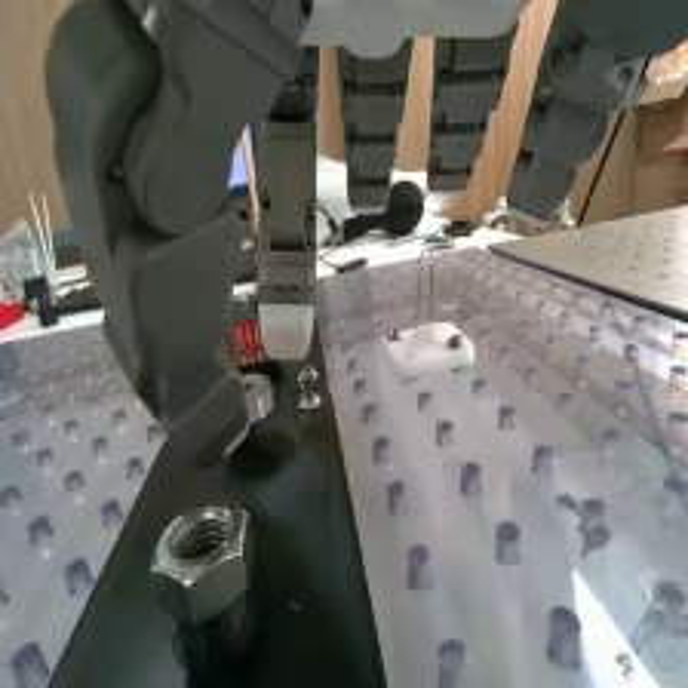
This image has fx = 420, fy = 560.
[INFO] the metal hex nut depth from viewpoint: 80 mm
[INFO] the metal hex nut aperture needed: 19 mm
